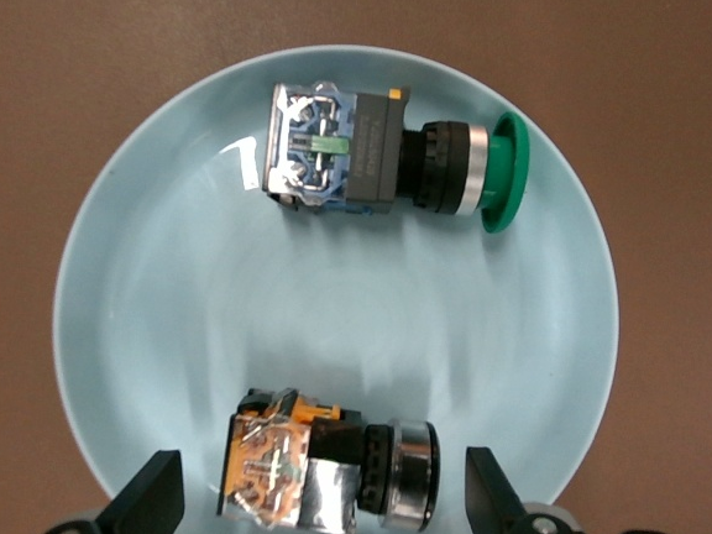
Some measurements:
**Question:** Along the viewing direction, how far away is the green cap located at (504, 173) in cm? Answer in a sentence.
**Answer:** The image puts the green cap located at (504, 173) at a depth of 14.2 cm.

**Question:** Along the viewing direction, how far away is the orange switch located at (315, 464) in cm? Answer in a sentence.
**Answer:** The image puts the orange switch located at (315, 464) at a depth of 14.1 cm.

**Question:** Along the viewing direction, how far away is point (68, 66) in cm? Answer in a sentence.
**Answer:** The image puts point (68, 66) at a depth of 16.4 cm.

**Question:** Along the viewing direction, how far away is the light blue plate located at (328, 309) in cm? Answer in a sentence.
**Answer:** The image puts the light blue plate located at (328, 309) at a depth of 17.0 cm.

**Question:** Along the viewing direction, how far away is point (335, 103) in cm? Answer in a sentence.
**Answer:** The image puts point (335, 103) at a depth of 14.0 cm.

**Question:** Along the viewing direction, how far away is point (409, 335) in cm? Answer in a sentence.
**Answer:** The image puts point (409, 335) at a depth of 17.1 cm.

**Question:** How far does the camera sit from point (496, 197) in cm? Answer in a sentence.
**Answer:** Measured from the camera, point (496, 197) is 14.5 cm away.

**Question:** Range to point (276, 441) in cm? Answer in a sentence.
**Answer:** The camera sees point (276, 441) at a depth of 14.2 cm.

